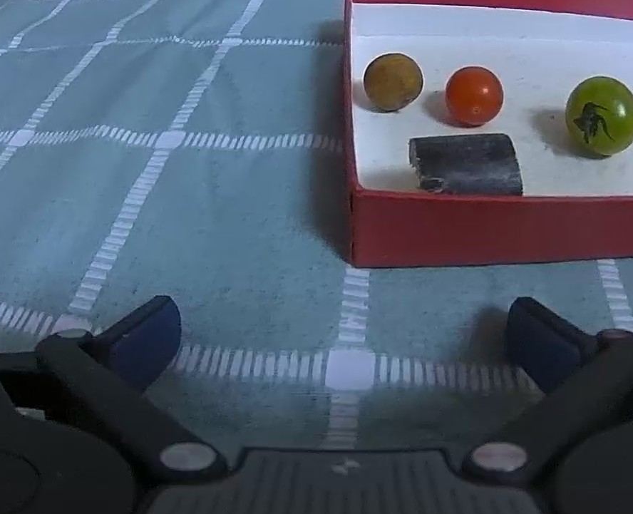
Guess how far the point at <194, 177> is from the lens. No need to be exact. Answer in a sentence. Measured from the camera, the point at <194, 177> is 21 cm away.
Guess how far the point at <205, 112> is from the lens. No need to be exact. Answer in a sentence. Measured from the camera, the point at <205, 112> is 24 cm away.
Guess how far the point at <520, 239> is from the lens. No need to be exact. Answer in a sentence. Measured from the camera, the point at <520, 239> is 16 cm away.
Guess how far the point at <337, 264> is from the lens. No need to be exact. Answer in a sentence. Measured from the camera, the point at <337, 264> is 18 cm away.
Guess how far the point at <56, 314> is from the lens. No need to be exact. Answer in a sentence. Measured from the camera, the point at <56, 314> is 16 cm away.
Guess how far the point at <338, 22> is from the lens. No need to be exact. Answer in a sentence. Measured from the camera, the point at <338, 22> is 31 cm away.
